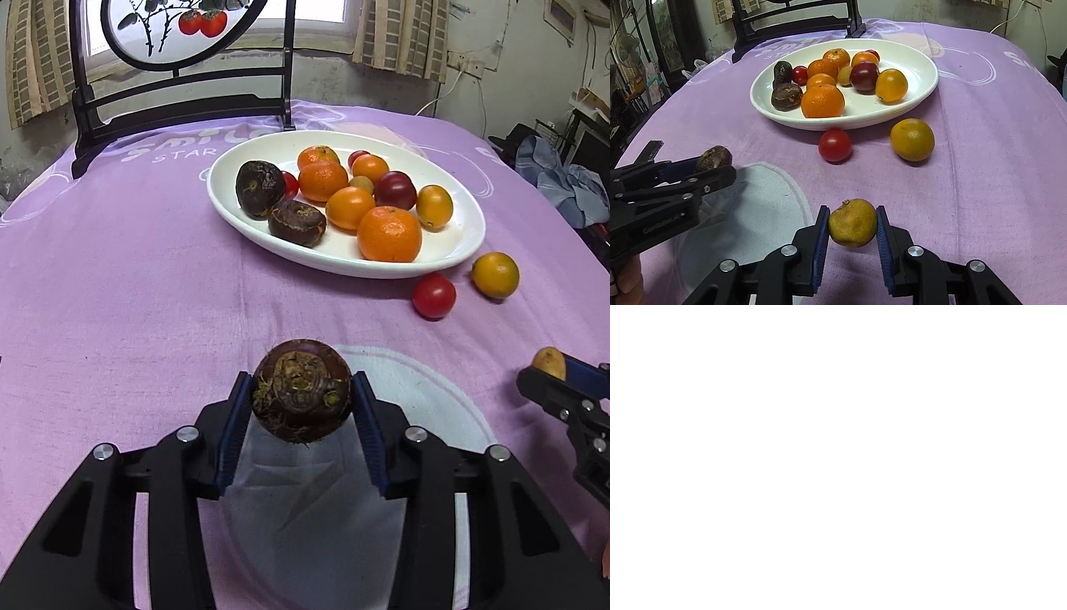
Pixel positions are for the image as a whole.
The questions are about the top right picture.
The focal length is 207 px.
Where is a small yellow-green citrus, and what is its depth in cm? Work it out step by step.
Position in the image: (852, 222)
Edge pixels: (852, 198), (852, 247)
Apparent span = 247 − 198 = 49 px
Actual span ≈ 2.6 cm
Distance from the camera = focal length × actual span / apparent span = 207 × 2.6 / 49 = 11.0 cm
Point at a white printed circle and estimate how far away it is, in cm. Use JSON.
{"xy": [757, 199], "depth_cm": 17.4}
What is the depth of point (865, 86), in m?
0.241
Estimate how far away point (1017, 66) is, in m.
0.287
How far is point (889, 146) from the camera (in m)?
0.200
